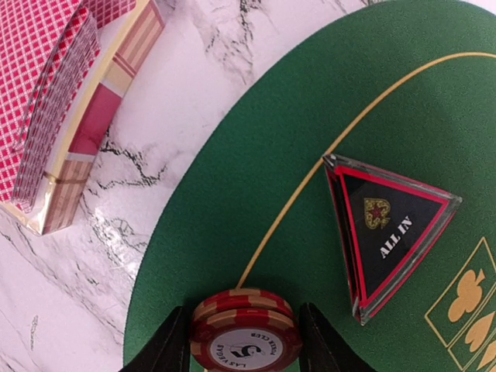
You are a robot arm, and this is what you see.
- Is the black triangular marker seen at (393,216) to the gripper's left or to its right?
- Right
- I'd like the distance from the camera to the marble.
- 9.3 centimetres
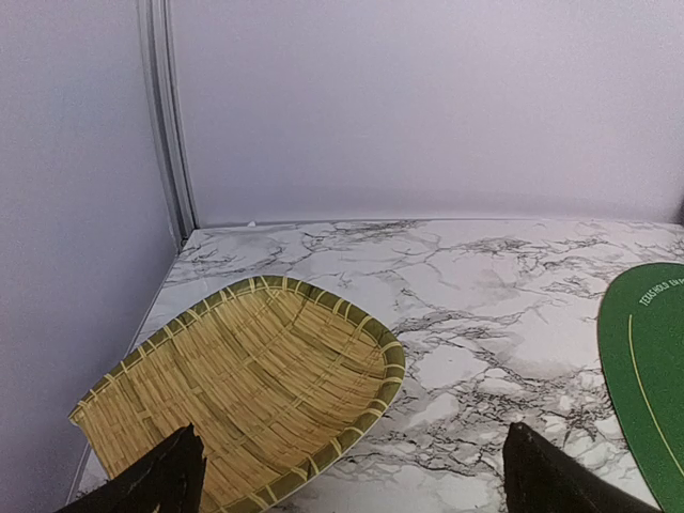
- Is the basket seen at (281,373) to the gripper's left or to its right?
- Left
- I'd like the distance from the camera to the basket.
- 25.1 centimetres
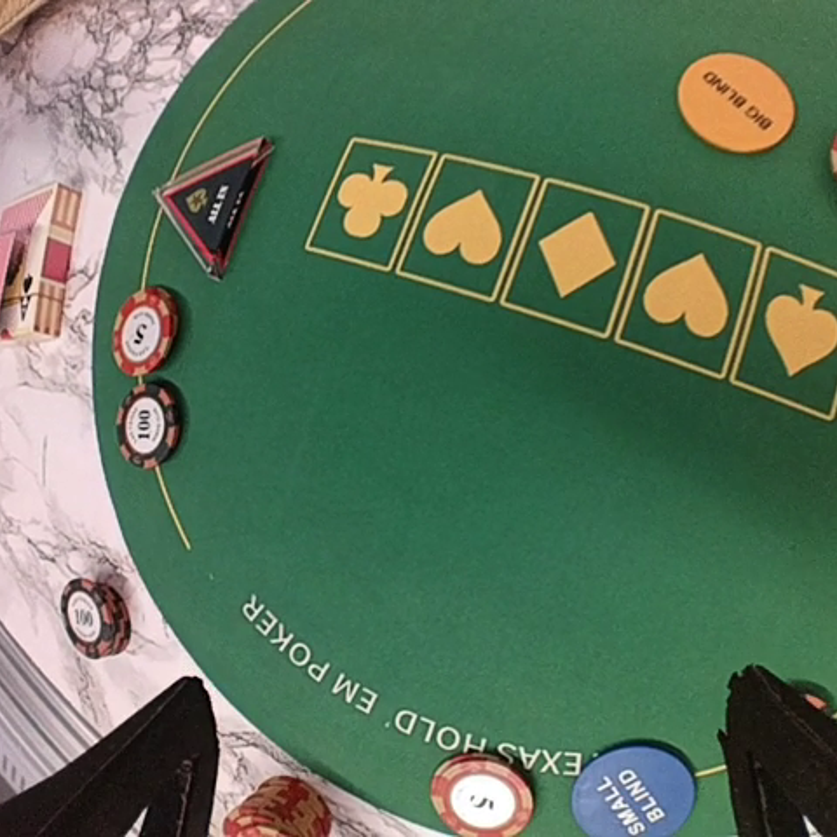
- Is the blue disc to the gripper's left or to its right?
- Right
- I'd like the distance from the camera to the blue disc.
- 19.5 centimetres
